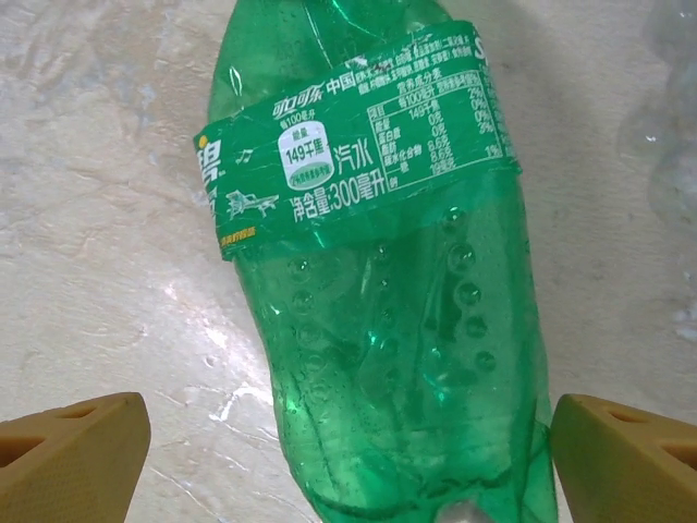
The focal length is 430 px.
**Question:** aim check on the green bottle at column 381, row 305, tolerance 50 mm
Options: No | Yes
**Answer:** Yes

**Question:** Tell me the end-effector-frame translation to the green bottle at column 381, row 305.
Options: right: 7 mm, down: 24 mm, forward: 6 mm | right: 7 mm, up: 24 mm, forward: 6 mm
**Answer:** right: 7 mm, up: 24 mm, forward: 6 mm

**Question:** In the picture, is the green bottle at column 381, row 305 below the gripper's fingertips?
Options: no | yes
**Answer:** no

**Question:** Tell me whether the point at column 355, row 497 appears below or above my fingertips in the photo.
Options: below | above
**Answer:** below

